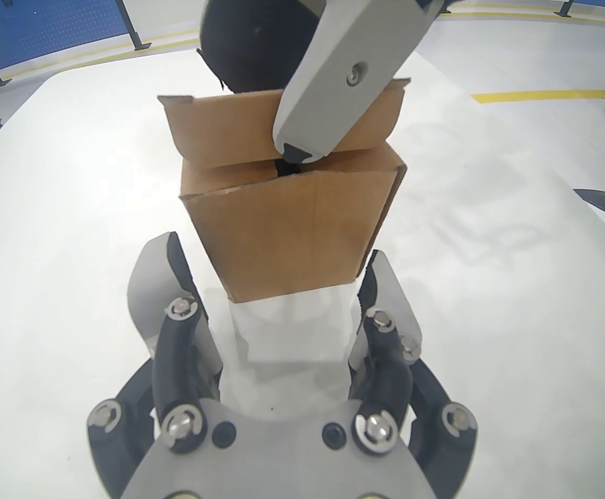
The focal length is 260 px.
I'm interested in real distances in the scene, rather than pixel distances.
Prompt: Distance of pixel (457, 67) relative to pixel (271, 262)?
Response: Best guess: 2.331 meters.

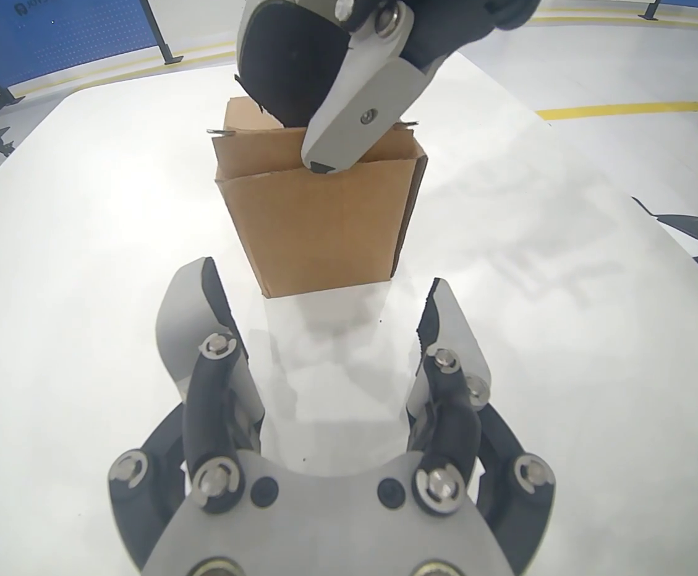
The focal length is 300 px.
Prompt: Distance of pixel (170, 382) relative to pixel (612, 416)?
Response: Best guess: 0.217 meters.

